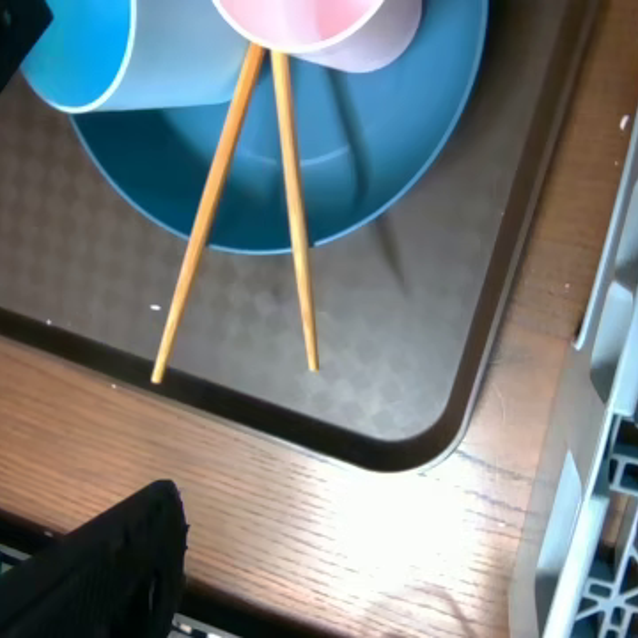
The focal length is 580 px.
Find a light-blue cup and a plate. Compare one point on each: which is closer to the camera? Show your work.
Light-blue cup: pixel (130, 54), depth ~ 20.2 cm
Plate: pixel (378, 116), depth ~ 27.9 cm
Depths: 20.2 < 27.9
Closer: light-blue cup
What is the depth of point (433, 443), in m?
0.302
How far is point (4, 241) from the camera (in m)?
0.347
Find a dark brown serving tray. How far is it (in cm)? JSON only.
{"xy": [16, 248], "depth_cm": 34.6}
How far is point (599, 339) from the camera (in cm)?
22.2
